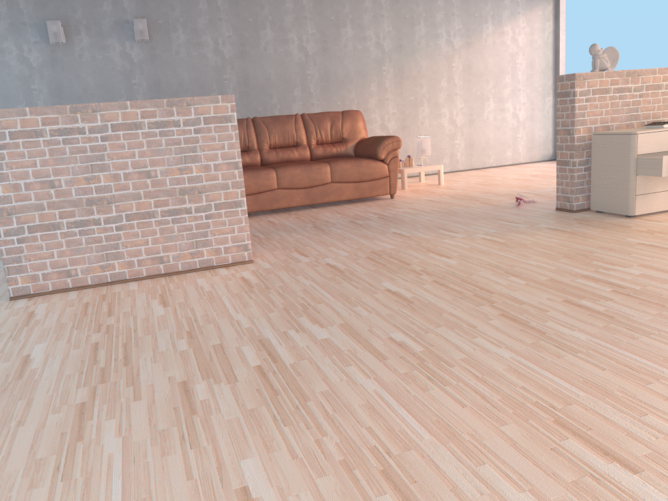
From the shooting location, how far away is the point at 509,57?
824 centimetres

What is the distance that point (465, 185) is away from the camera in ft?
22.1

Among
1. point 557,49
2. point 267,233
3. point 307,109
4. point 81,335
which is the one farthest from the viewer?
point 557,49

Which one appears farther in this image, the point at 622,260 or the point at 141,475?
the point at 622,260

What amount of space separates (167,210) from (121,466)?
7.13 ft

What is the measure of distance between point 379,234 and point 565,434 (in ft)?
9.42

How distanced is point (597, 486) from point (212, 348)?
1500 mm

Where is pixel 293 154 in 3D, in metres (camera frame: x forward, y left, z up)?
(6.25, 0.43, 1.03)

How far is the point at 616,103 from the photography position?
4.49 m

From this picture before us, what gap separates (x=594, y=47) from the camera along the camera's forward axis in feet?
14.5

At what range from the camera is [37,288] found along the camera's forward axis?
3.34 metres

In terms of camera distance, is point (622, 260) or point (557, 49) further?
point (557, 49)

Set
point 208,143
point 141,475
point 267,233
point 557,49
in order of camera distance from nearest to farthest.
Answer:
1. point 141,475
2. point 208,143
3. point 267,233
4. point 557,49

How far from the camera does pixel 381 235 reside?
4293 mm

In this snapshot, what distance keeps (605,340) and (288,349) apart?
46.0 inches

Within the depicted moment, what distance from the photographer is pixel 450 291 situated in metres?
2.81

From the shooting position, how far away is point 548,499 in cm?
128

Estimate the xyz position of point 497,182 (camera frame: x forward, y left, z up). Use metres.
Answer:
(6.73, -1.90, 0.79)

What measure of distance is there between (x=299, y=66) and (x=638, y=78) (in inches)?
159

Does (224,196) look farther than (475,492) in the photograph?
Yes

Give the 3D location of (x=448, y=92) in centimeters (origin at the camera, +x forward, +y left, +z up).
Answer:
(802, -159, 219)

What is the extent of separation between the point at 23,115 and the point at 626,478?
3.25 metres

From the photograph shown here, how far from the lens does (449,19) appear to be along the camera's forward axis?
7828 mm
